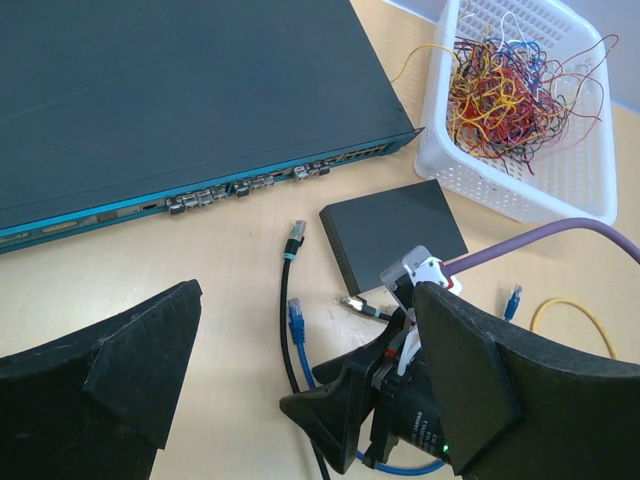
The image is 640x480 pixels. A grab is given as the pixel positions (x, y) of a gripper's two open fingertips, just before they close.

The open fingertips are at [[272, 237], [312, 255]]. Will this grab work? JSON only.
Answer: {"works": true}

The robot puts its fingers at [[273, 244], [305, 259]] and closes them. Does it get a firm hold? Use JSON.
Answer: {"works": true}

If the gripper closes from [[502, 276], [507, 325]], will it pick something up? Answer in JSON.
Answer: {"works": true}

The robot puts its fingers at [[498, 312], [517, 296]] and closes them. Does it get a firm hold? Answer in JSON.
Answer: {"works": true}

